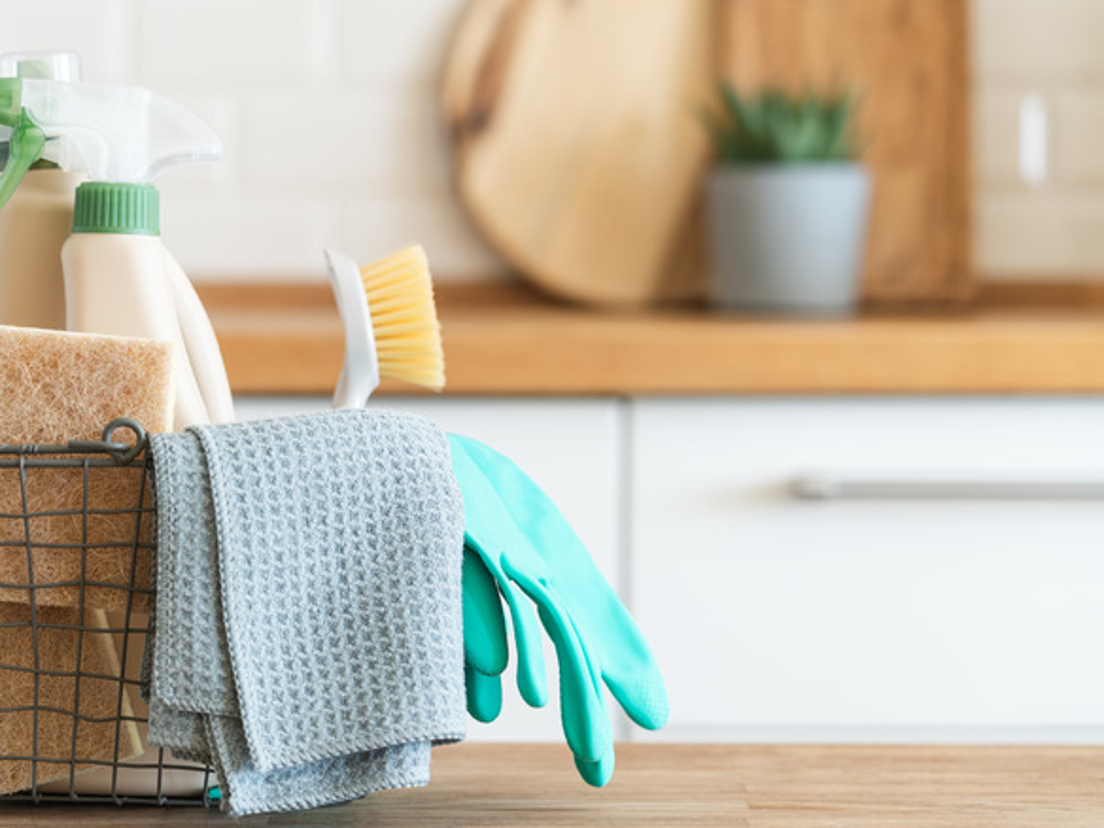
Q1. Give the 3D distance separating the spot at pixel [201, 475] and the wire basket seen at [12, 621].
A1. 12.3 centimetres or so.

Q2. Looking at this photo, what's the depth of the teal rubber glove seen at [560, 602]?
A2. Roughly 111.7 centimetres from the viewpoint.

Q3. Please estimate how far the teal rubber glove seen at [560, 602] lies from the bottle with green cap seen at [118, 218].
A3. ~27.9 centimetres

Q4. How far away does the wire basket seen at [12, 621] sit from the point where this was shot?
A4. That's 111.3 centimetres.

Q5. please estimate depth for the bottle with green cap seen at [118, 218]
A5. 113.0 centimetres.

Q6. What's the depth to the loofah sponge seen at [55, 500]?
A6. 109.1 centimetres from the camera.

